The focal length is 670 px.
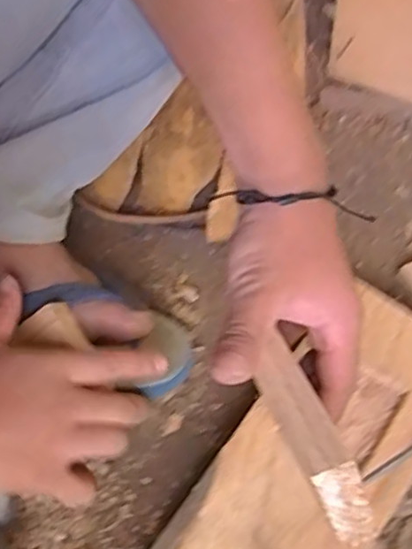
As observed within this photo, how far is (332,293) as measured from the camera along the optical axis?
335 millimetres

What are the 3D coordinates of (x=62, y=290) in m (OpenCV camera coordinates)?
(-0.103, 0.012, 0.474)

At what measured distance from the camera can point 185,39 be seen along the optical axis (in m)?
0.32

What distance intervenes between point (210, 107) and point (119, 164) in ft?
0.88

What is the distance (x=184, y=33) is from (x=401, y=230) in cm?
35.6

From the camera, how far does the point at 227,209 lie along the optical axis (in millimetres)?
574

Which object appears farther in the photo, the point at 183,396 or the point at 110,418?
the point at 183,396

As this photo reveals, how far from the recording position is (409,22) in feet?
2.06

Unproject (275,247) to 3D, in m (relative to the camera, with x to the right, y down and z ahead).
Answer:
(0.033, -0.012, 0.330)

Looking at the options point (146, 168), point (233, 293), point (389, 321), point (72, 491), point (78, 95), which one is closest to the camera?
point (233, 293)

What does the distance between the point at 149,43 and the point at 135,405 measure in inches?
8.70

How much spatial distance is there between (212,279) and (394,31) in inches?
10.93

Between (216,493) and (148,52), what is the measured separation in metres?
0.28

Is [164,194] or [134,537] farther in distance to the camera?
[164,194]

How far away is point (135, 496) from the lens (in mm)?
480

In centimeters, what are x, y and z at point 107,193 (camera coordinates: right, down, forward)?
(-8.7, -7.0, 59.8)

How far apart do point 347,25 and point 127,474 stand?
1.499 ft

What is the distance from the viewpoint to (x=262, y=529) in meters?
0.42

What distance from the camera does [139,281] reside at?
0.57m

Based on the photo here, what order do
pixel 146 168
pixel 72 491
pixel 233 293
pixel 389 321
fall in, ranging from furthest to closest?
pixel 146 168, pixel 389 321, pixel 72 491, pixel 233 293

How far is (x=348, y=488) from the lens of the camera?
0.28 m

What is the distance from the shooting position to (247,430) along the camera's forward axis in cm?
45.5

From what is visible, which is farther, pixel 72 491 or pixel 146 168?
pixel 146 168
